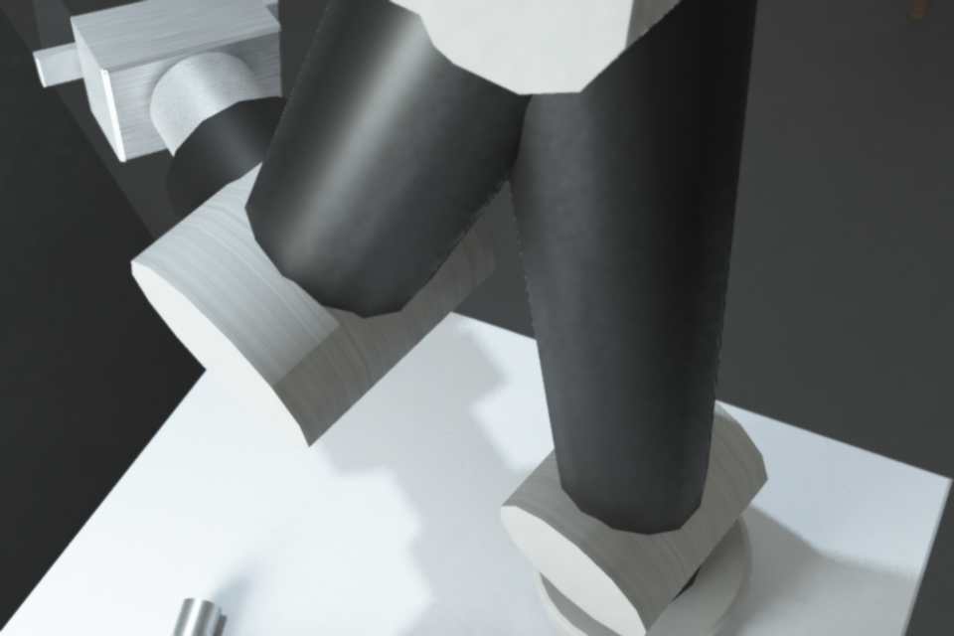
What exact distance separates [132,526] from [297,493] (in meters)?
0.126

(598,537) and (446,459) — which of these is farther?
(446,459)

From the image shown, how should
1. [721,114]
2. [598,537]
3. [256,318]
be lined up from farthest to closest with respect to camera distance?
[598,537], [256,318], [721,114]

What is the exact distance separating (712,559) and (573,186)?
36.6 cm

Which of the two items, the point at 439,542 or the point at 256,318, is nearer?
the point at 256,318

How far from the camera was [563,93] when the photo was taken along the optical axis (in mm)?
263

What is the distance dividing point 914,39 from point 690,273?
203.9 centimetres

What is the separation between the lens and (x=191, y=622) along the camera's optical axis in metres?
0.635

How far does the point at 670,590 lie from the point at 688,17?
13.62 inches

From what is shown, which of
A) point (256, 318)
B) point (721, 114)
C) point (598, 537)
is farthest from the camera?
point (598, 537)

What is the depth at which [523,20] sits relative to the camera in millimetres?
222

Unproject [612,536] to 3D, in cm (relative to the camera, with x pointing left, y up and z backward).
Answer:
(-6.8, -10.9, -49.1)

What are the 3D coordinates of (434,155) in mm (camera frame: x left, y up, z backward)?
(12, 48, -289)

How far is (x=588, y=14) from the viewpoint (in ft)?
0.671

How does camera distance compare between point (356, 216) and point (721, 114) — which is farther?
point (356, 216)

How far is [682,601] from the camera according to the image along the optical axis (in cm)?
57.6

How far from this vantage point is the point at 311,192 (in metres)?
0.321

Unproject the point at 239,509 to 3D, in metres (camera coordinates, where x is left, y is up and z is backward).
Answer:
(0.172, -0.139, -0.711)

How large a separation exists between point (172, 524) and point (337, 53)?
1.707 feet

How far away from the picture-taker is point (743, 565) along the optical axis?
1.908 feet

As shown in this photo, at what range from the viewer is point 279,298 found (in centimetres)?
35.5

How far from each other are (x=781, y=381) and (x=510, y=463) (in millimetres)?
1069

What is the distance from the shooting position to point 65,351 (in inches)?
37.42
